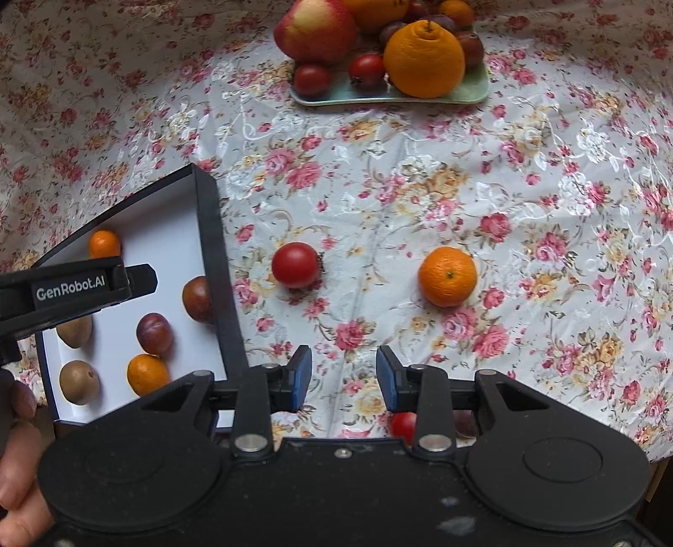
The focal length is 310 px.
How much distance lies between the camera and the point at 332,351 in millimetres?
228

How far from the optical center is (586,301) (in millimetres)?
197

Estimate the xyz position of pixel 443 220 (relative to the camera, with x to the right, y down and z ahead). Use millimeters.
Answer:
(72, -41, 221)

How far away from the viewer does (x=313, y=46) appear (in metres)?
0.212

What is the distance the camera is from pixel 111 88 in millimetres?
267

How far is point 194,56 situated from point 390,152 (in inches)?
11.43

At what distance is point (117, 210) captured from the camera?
239 mm

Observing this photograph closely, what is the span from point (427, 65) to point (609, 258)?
0.710 ft

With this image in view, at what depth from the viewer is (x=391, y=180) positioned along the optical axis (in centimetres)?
23.3

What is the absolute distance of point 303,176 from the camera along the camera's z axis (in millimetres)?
248

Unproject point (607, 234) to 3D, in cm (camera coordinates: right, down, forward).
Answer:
(22.5, -3.6, 19.8)

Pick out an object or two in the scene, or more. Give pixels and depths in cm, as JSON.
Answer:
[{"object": "loose tangerine", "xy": [447, 276], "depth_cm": 19.2}, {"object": "loose tomato", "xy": [295, 265], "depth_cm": 21.4}, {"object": "heaped plate", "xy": [475, 91], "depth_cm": 22.8}, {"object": "floral cloth", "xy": [420, 189], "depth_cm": 23.0}]

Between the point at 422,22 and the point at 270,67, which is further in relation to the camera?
the point at 270,67

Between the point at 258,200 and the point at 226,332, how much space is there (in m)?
0.112

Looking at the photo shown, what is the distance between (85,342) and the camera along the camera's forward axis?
10.00 inches

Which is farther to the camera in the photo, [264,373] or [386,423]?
[386,423]

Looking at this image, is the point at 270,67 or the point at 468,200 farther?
the point at 270,67

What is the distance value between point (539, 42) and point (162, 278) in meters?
0.463
